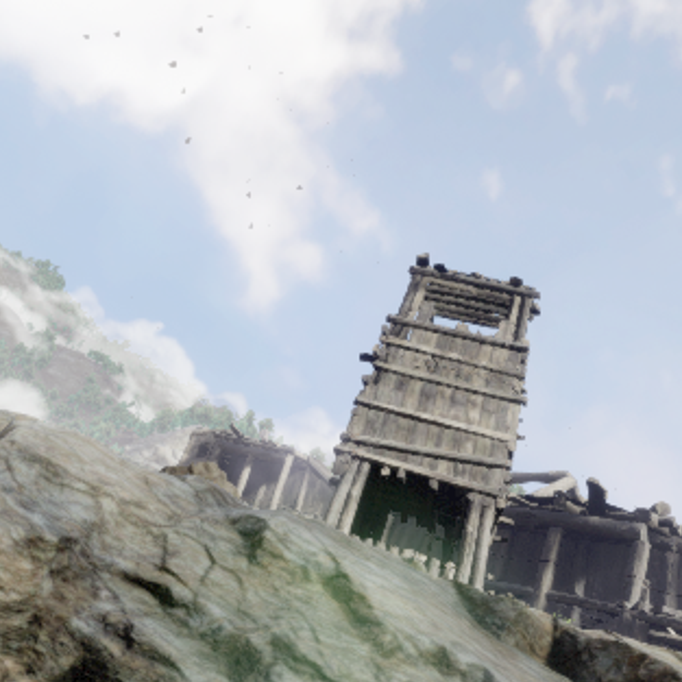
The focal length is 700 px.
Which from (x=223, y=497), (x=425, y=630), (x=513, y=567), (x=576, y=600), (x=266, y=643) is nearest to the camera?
(x=266, y=643)

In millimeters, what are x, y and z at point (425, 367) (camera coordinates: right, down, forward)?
(1959, 712, 17151)

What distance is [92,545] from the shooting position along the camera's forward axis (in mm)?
6780

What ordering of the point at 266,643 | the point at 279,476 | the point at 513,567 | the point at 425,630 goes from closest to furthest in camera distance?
the point at 266,643
the point at 425,630
the point at 513,567
the point at 279,476

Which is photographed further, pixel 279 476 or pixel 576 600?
pixel 279 476

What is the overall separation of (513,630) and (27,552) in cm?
598

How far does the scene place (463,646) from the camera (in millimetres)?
7339

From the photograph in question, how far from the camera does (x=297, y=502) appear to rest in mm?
37119

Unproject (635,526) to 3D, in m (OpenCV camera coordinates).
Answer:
(7.76, 5.07, 19.52)

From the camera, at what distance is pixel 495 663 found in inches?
297

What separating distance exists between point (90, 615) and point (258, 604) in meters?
1.68

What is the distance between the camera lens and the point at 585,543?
22.1 m

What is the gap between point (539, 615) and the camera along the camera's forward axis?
9.53 metres

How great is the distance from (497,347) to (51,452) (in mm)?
12103

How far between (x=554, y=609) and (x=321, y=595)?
16.4 m

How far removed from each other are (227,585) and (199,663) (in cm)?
98

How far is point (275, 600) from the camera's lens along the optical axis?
23.3 feet

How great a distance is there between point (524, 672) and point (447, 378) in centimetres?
947

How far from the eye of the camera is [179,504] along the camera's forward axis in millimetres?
8274

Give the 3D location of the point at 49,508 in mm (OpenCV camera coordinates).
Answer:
(-2933, 1703, 6647)

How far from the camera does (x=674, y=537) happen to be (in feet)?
69.0

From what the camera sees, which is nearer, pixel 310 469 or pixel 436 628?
pixel 436 628

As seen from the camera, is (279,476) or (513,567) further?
(279,476)
